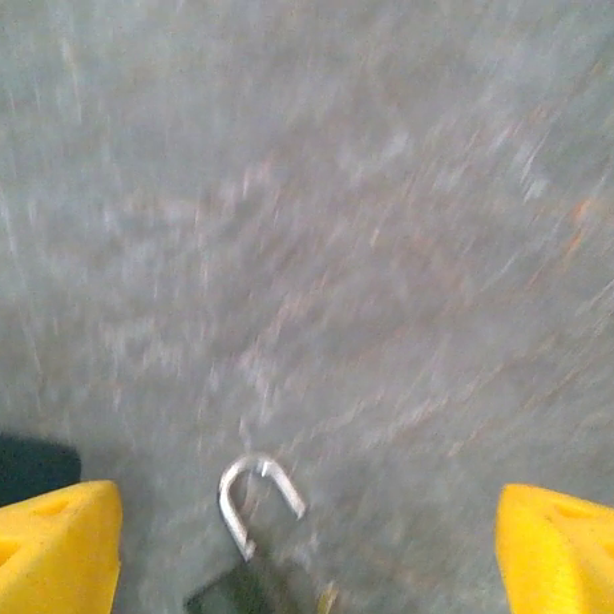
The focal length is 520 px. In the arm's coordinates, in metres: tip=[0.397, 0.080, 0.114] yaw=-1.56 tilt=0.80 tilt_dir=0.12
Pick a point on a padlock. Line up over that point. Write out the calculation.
Padlock: pixel (249, 604)
Spot straight below the gripper: (342, 503)
Gap right in the image ≈ -0.031 m
Gap up in the image ≈ -0.032 m
Image right, in the arm's axes = (cos(yaw), sin(yaw)) = (cos(-1.56), sin(-1.56)) = (0.011, -1.000)
Image up, in the arm's axes = (-sin(yaw), cos(yaw)) = (1.000, 0.011)
Move = gap right * image right + gap up * image up = -0.031 * (0.011, -1.000) + (-0.032) * (1.000, 0.011) = (-0.032, 0.031) m
Goal = tip + move = (0.397, 0.080) + (-0.032, 0.031) = (0.365, 0.111) m
Length of the move = sqrt((-0.032)^2 + 0.031^2) = 0.045 m
Lined up before moving (within 0.02 m)? 0.045 >= 0.02, so no
